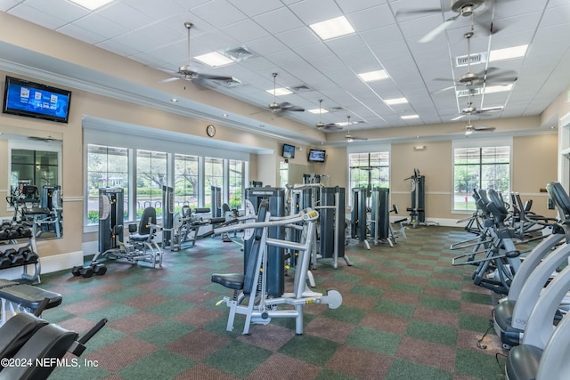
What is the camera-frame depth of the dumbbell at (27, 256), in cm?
452.0
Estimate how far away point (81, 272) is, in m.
4.914
